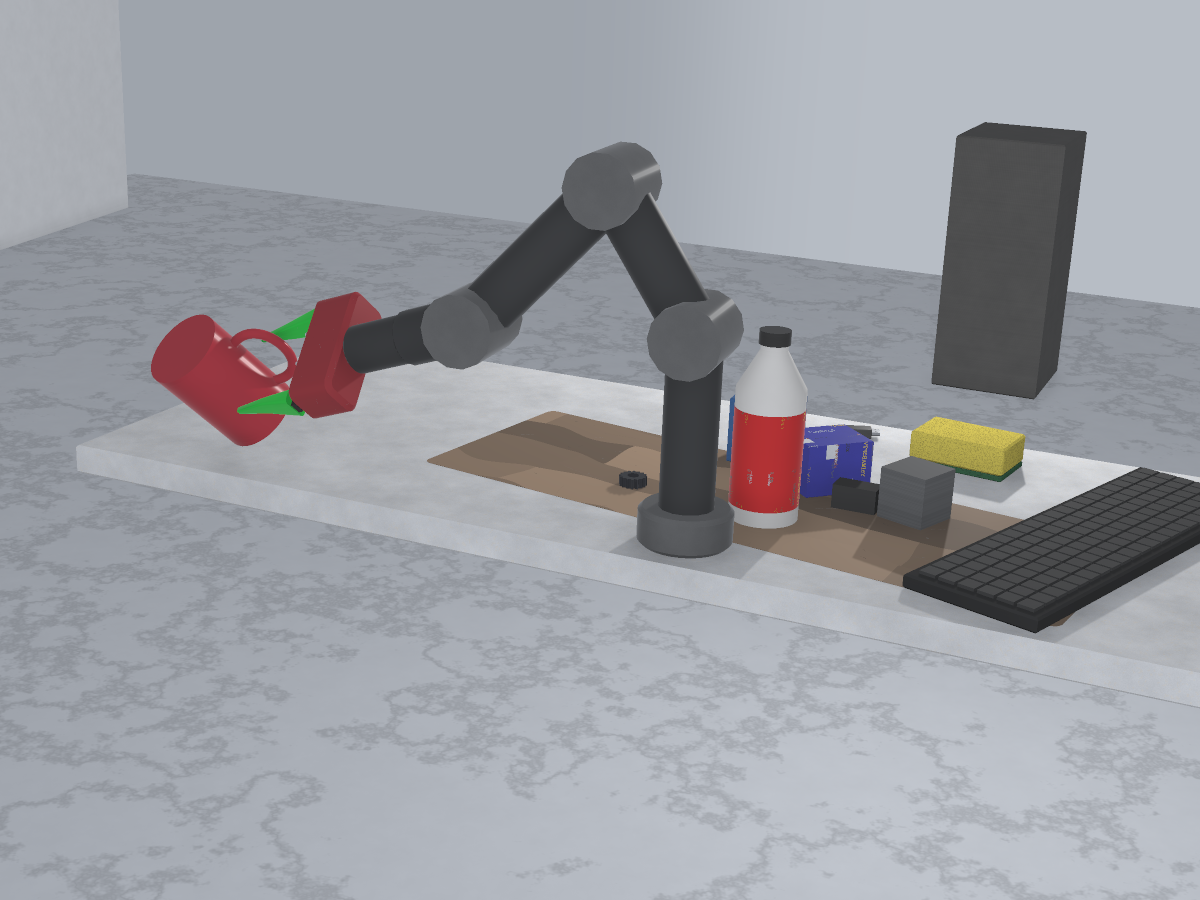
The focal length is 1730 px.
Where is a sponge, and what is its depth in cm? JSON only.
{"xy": [969, 448], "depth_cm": 177.2}
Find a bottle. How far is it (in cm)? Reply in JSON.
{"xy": [768, 435], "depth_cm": 158.4}
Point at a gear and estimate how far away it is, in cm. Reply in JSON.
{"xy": [632, 479], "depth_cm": 169.9}
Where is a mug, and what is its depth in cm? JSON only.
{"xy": [221, 376], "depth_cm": 165.2}
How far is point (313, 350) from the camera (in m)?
1.605
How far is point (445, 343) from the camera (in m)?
1.514
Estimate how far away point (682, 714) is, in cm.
286.1
